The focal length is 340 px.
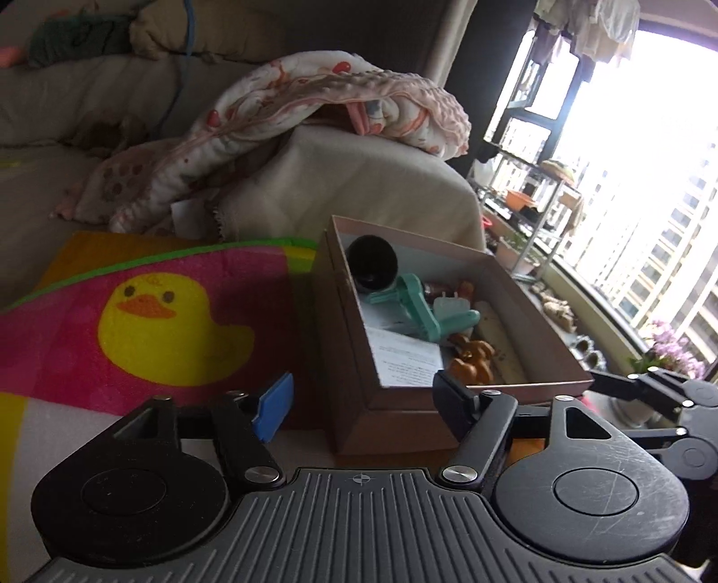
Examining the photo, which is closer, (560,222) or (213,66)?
(213,66)

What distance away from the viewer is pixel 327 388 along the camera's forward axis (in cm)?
22.1

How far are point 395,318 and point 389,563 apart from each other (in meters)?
0.24

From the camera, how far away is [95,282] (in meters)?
0.21

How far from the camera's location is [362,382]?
0.17 metres

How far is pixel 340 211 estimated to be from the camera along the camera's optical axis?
37.6 centimetres

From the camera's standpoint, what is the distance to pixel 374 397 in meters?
0.15

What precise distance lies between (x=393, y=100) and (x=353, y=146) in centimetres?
8.7

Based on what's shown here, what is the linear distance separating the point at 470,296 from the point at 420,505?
323 mm

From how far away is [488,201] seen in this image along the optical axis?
2.66 metres

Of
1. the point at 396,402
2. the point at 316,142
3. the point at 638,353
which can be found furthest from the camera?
the point at 638,353

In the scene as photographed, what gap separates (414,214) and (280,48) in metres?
0.73

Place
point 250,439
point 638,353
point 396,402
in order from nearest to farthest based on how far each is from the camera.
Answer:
point 250,439 → point 396,402 → point 638,353

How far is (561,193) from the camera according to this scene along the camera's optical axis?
184.0cm

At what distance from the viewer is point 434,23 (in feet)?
1.74

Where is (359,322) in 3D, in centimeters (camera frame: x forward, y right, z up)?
(18.5, 0.0, -1.4)

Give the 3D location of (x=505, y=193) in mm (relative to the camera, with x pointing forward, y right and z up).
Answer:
(2247, 1085, 768)

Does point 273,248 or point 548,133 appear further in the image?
point 548,133

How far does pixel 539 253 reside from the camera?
2130 millimetres

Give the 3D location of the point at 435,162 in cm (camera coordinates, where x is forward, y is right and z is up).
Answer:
(41.2, 10.0, 17.7)

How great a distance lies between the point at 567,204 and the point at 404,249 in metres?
2.10

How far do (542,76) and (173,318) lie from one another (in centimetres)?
284.6

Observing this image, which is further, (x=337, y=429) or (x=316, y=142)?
(x=316, y=142)
